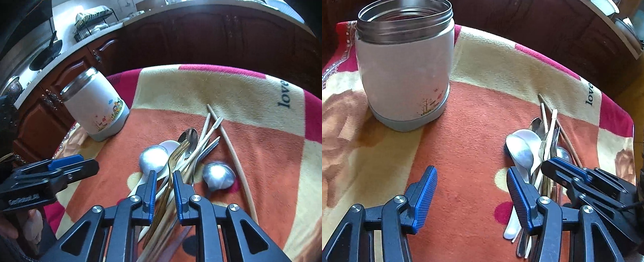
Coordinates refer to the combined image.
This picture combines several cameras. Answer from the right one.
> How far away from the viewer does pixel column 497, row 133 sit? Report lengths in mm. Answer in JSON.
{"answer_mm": 207}
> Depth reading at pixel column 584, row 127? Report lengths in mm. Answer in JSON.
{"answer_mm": 272}
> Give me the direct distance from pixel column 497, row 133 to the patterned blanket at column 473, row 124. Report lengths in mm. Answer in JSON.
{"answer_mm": 32}
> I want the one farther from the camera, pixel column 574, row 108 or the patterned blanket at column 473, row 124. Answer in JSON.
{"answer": "pixel column 574, row 108"}
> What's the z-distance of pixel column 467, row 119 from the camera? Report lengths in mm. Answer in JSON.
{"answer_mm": 201}
